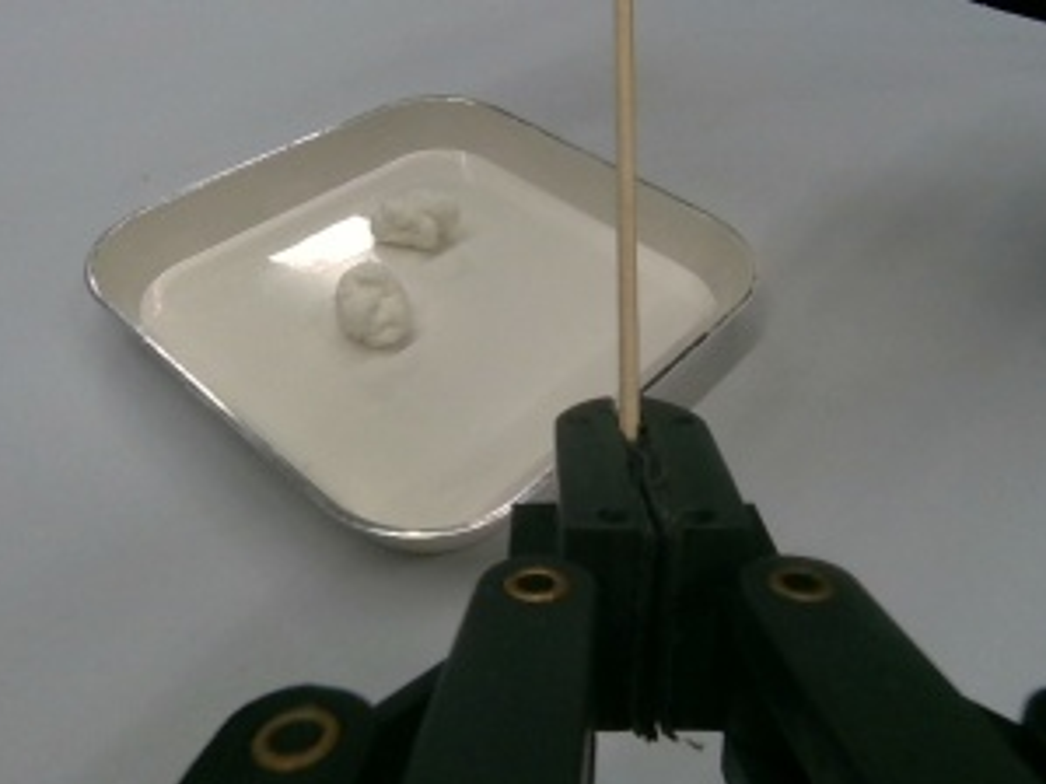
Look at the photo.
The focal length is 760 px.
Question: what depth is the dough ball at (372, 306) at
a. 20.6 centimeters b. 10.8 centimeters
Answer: a. 20.6 centimeters

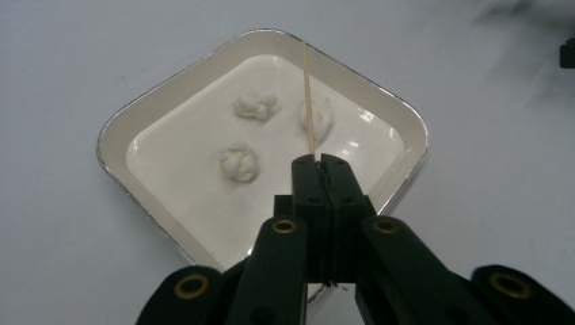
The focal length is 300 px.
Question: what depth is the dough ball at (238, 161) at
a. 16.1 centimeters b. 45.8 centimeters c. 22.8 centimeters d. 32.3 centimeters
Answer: a. 16.1 centimeters

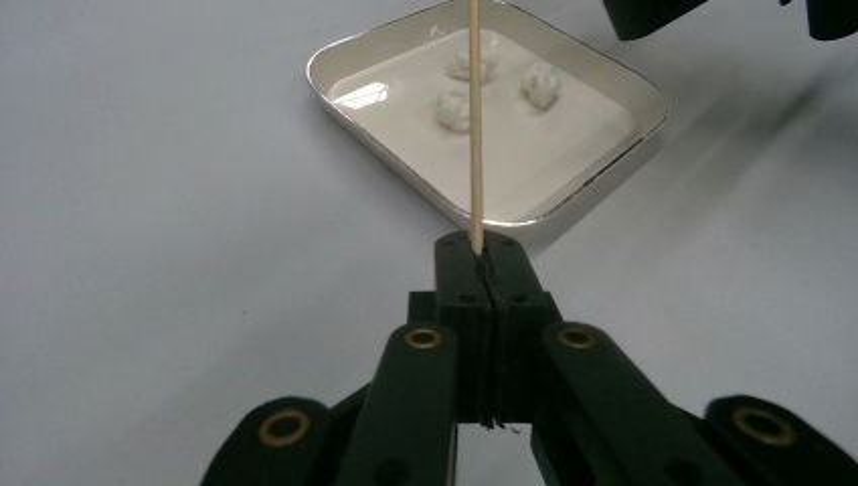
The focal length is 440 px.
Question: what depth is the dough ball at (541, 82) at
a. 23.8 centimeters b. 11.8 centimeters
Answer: a. 23.8 centimeters

